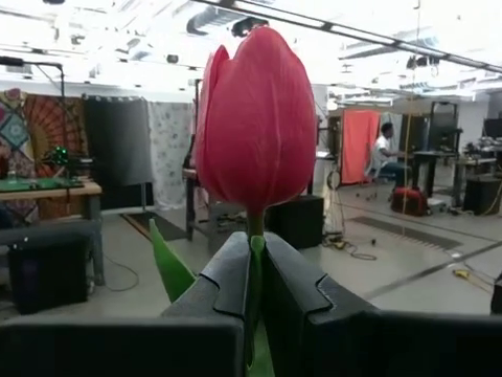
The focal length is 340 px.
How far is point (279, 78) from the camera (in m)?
0.09
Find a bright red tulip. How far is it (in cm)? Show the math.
Location: (255, 118)
Edge pixels: (250, 214), (265, 25)
Size in the image = √((265 - 250)² + (214 - 25)²) = 190 px
Actual size ≈ 5.1 cm
Distance = focal length × actual size / size in the image = 340 × 5.1 / 190 = 9.1 cm
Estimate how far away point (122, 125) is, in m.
5.26
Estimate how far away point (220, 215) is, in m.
3.73
